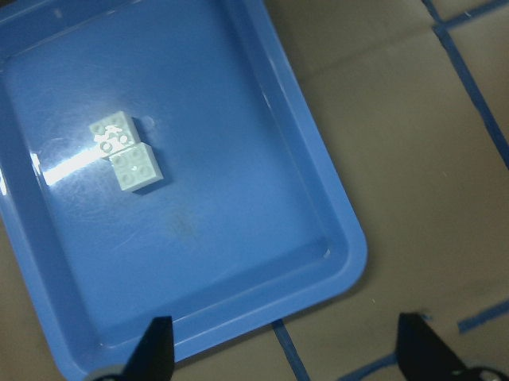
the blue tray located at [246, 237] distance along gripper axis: 6.3 in
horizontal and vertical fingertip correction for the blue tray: 0.8 in to the left, 0.1 in up
